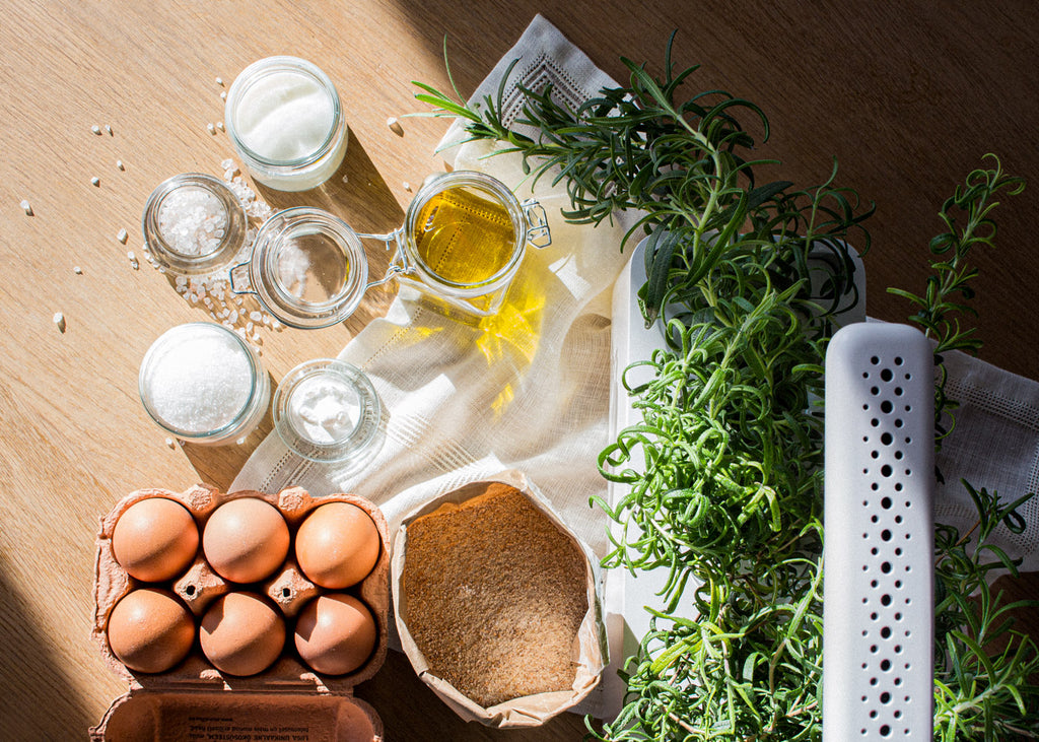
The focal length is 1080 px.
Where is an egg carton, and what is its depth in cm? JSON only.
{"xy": [217, 689], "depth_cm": 54.4}
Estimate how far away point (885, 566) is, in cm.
38.4
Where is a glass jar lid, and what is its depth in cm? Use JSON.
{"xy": [307, 268], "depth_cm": 58.9}
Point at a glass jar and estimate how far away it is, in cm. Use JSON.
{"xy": [427, 252], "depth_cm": 57.9}
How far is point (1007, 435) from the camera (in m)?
0.602
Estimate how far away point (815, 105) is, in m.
0.594
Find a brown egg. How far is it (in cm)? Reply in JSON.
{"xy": [155, 539], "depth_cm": 52.6}
